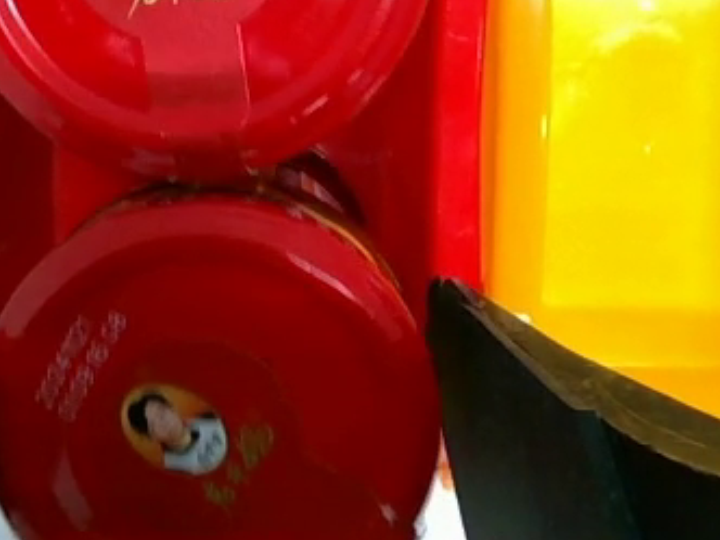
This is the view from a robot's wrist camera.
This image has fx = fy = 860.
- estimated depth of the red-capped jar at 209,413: 11.8cm
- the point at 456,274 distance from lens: 17.6cm
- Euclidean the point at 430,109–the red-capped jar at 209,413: 8.1cm
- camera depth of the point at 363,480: 12.1cm
